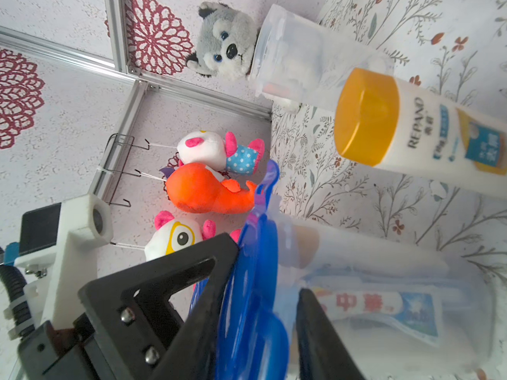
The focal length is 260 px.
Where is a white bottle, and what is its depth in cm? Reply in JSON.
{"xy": [403, 129], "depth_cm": 11.6}
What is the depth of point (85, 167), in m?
0.590
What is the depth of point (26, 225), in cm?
17.0
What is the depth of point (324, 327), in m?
0.074
